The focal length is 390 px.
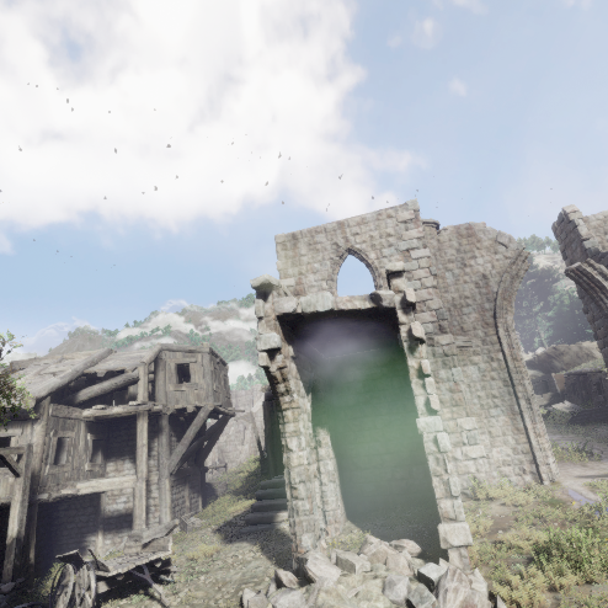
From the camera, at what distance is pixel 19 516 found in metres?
11.2

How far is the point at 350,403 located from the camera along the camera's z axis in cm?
1401

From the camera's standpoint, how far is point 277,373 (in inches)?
361

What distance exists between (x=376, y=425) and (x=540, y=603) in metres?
7.63

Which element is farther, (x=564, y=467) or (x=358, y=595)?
(x=564, y=467)

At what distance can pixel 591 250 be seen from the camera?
17.1 meters

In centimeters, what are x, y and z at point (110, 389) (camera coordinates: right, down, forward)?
(-793, 351, 1612)

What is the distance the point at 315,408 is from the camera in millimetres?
12045

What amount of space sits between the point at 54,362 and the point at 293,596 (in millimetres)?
16252

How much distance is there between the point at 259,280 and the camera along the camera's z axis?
31.0 feet

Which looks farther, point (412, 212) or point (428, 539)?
point (412, 212)

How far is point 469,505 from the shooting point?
11.4 meters

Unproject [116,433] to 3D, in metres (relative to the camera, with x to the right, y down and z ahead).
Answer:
(-8.43, 5.84, 17.70)

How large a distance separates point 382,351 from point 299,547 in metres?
7.35

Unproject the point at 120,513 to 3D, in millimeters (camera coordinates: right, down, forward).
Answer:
(-7707, 8799, 16497)

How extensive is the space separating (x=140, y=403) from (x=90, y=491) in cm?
363

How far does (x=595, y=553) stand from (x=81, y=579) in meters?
10.8

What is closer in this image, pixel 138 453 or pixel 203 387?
pixel 138 453

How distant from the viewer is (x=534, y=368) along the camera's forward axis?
42.2m

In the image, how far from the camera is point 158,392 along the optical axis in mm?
18249

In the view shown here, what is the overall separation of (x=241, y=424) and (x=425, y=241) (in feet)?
122

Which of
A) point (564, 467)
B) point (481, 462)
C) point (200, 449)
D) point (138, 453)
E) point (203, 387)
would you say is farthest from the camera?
point (200, 449)

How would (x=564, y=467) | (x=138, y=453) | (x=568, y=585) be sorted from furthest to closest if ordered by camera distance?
(x=138, y=453) > (x=564, y=467) > (x=568, y=585)
